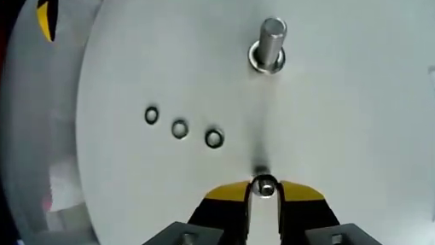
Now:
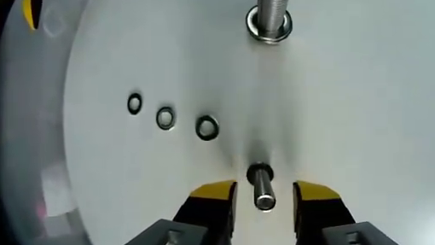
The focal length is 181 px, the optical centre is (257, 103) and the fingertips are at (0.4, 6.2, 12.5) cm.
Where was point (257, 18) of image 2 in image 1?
[257, 52]
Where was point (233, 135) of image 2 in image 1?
[235, 145]
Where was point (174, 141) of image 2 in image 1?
[186, 149]
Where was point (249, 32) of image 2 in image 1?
[250, 64]
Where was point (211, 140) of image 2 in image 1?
[218, 148]
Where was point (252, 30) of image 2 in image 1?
[253, 63]
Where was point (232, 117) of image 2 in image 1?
[235, 131]
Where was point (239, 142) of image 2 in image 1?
[240, 151]
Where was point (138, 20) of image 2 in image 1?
[150, 38]
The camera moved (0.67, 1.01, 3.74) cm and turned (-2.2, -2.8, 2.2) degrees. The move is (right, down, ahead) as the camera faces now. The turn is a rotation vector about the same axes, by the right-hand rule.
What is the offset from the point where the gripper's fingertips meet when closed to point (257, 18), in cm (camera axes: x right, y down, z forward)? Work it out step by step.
In image 1: (257, 52)
Lens distortion: too large to triangulate
Depth by eye ≈ 13.1 cm
Right of the camera ≈ 0.0 cm
Down from the camera ≈ -6.7 cm
From the fingertips = (right, down, depth) − fingertips = (0.0, -6.7, 13.1) − (0.4, 6.2, 12.5) = (-0.4, -12.9, 0.6) cm
Is that point where the fingertips would close? no
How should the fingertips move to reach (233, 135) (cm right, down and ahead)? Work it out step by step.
In image 1: (235, 145)
Lens distortion: small
With the camera's turn undone = (235, 145) rotated by (2.2, 2.8, -2.2) degrees = (246, 138)
Disparity in x = 246 − 233 = 13 px
Pixels from centre = 246 − 257 = -11 px
Depth = (focal length × move right − pixels from centre × move ahead) ÷ disparity = (181 × 0.67 − (-11) × 3.74) ÷ 13 = (121.27 − (-41.14)) ÷ 13 = 162.41 ÷ 13 = 12.5 cm
Right of the camera = (x − centre x) × depth ÷ focal length = (233 − 257) × 12.5 ÷ 181 = -1.7 cm
Down from the camera = (y − centre y) × depth ÷ focal length = (135 − 103) × 12.5 ÷ 181 = 2.2 cm
From the fingertips = (right, down, depth) − fingertips = (-1.7, 2.2, 12.5) − (0.4, 6.2, 12.5) = (-2.1, -4.0, 0.0) cm
Is that point where the fingertips would close? no
